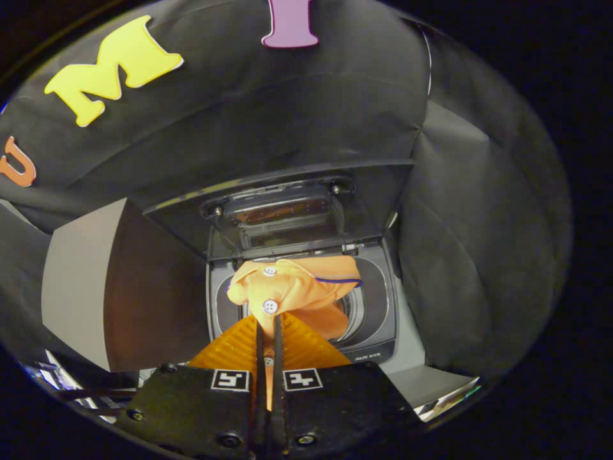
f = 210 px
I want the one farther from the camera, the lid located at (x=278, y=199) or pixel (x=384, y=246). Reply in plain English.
Depth comparison of the lid located at (x=278, y=199) and pixel (x=384, y=246): the farther is pixel (x=384, y=246).
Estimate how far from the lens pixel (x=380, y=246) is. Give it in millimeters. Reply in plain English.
Pixel (x=380, y=246) lies at roughly 245 millimeters from the camera.
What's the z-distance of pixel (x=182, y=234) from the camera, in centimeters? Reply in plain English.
Along the camera's viewing axis, pixel (x=182, y=234) is 16.7 centimeters out.
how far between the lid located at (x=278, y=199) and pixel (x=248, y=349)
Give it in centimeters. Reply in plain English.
The straight-line distance between the lid located at (x=278, y=199) and pixel (x=248, y=349) is 11.7 centimeters.
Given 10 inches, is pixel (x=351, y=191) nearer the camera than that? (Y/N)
Y
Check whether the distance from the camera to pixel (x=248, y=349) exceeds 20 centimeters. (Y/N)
N
